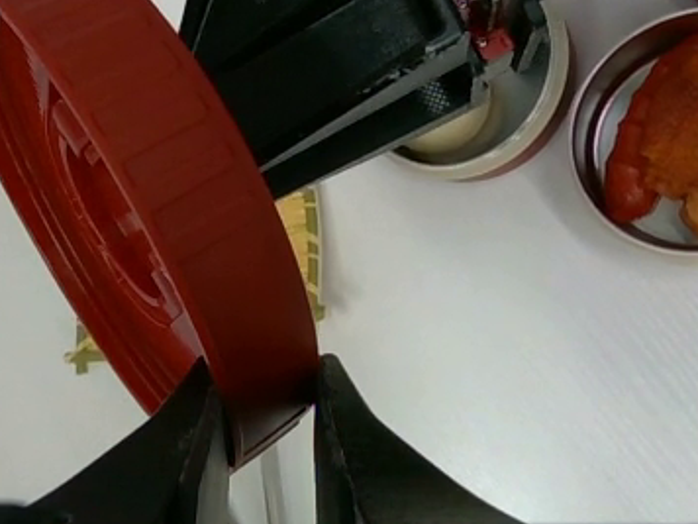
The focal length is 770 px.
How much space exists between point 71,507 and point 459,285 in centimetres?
39.3

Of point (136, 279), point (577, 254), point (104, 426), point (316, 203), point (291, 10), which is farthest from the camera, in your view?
point (104, 426)

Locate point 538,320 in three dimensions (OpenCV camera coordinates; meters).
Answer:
(0.103, 0.033, 0.437)

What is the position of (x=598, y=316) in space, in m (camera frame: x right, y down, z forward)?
(0.132, 0.029, 0.424)

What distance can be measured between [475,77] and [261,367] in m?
0.107

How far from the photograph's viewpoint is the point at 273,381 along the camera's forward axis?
0.409 feet

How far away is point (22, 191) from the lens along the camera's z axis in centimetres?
19.5

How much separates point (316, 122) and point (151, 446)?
87 mm

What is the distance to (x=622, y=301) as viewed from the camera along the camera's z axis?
0.419 meters

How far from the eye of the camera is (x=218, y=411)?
0.114m

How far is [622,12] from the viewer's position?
42.0cm

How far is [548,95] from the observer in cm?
38.6

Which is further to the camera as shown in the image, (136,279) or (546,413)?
(546,413)

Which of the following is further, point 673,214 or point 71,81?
point 673,214

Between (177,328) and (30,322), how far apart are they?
18.61 inches

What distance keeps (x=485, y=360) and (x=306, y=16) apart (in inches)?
12.64

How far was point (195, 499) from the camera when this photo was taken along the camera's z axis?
7.8 cm

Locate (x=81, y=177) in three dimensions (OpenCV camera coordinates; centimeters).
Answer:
(-6.7, -2.1, 18.5)

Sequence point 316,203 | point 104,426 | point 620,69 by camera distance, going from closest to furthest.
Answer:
point 620,69
point 316,203
point 104,426

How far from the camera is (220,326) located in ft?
0.371

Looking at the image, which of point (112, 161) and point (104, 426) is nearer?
point (112, 161)

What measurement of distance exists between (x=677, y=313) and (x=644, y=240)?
5.5 centimetres

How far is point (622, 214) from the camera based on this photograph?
392mm
